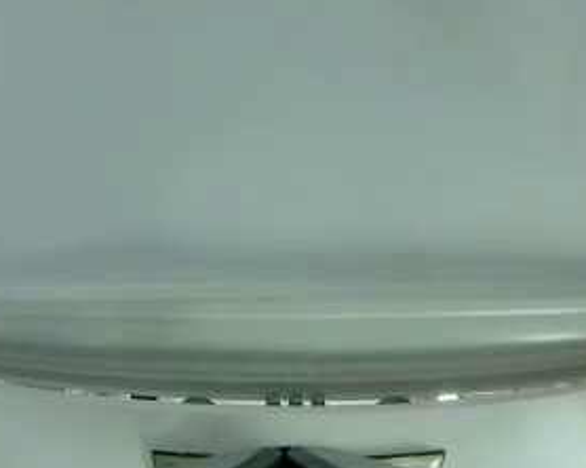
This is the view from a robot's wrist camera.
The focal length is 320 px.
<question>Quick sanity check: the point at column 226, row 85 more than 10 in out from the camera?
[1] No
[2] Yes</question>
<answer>[2]</answer>
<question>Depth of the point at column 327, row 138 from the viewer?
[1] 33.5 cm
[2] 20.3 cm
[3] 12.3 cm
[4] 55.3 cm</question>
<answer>[1]</answer>
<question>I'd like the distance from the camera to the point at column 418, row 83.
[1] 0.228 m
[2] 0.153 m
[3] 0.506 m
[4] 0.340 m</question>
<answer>[4]</answer>
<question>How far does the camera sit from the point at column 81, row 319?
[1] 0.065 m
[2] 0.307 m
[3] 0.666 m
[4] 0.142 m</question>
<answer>[2]</answer>
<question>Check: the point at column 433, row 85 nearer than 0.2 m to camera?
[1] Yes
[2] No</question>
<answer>[2]</answer>
